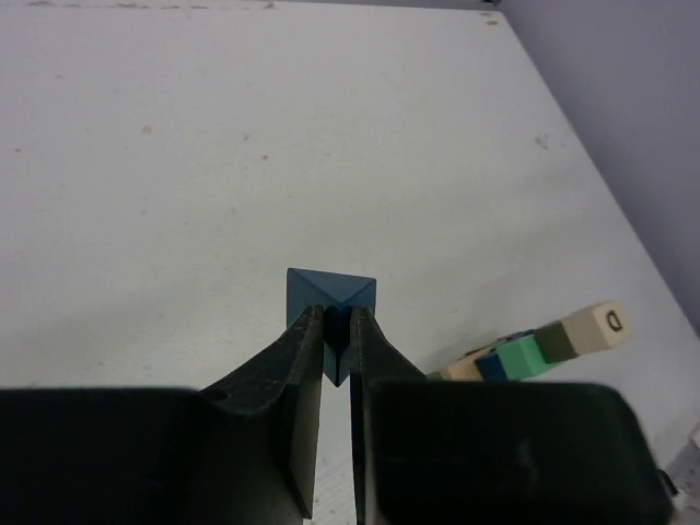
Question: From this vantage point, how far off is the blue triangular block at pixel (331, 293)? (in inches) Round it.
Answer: Roughly 6in.

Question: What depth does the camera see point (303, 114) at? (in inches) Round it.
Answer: Maybe 19in.

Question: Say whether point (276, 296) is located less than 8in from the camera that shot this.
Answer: No.

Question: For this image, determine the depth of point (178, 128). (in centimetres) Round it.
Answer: Point (178, 128) sits about 40cm away.

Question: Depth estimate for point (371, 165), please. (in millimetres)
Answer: I'd say 489mm.

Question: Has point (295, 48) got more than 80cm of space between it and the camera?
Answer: No.

